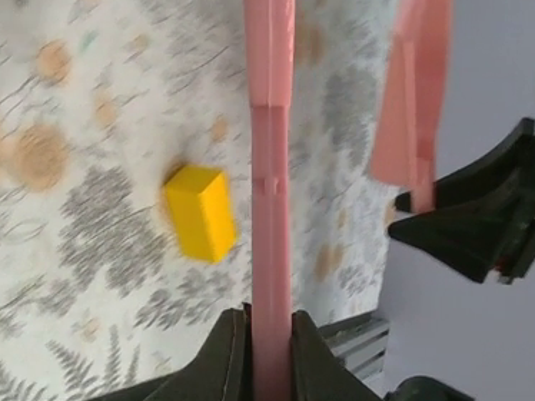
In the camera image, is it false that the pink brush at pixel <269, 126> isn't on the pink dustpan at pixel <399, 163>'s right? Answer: no
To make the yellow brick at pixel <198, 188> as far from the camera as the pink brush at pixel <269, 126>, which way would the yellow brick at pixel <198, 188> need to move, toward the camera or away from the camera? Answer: toward the camera
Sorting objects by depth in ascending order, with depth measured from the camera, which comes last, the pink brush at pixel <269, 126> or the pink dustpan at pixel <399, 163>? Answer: the pink dustpan
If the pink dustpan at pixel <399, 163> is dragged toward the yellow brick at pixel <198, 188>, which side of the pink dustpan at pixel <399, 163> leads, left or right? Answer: left
